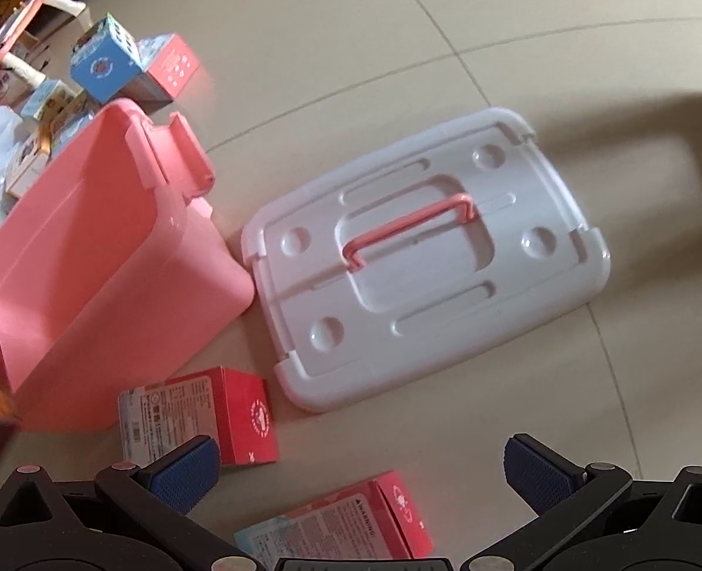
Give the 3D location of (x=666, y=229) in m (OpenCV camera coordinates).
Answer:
(0.260, -0.055, 0.297)

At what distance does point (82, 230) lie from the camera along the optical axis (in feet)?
1.114

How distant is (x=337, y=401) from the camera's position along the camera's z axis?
0.327 meters

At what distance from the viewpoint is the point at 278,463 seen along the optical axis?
0.333m

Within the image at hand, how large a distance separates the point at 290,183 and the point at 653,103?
0.374 m

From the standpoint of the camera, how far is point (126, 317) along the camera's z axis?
0.260 m

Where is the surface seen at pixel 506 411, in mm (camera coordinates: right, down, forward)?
(111, 88, 292)

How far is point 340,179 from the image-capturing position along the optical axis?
1.241 ft

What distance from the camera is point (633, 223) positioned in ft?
1.007

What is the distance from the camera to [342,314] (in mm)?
344

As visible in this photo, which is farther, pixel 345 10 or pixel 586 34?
pixel 345 10

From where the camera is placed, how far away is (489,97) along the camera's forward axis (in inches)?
15.27

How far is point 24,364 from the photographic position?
33.4 cm

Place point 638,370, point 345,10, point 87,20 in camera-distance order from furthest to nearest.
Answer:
point 87,20
point 345,10
point 638,370

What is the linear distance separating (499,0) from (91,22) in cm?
98.8

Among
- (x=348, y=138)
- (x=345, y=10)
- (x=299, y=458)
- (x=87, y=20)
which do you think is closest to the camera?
(x=299, y=458)

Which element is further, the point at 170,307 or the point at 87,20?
the point at 87,20

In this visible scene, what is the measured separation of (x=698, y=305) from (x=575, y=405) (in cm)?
13.8

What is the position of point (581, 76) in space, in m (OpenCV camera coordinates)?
(0.228, -0.220, 0.366)

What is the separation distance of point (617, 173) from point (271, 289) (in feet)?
1.034

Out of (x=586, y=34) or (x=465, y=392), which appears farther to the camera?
(x=586, y=34)

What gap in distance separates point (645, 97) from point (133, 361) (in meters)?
0.521

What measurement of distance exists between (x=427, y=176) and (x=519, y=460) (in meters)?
0.290
